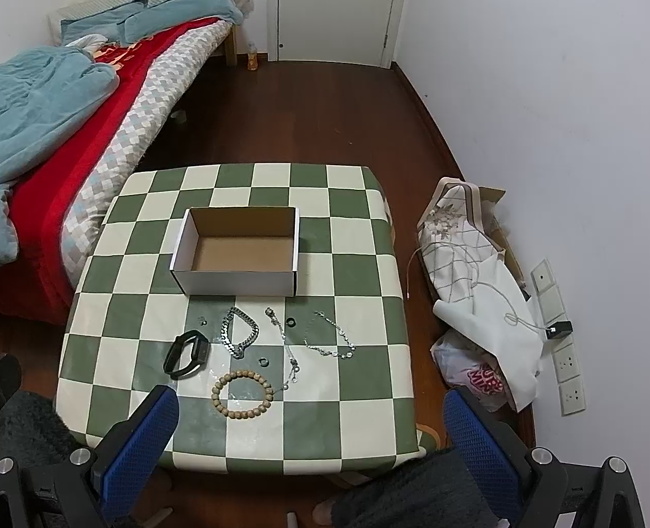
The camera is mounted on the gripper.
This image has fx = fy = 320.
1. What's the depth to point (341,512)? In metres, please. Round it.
About 0.47 m
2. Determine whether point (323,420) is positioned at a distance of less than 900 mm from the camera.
Yes
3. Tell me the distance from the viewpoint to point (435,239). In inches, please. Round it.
About 35 in
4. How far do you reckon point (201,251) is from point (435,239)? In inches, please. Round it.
About 26 in
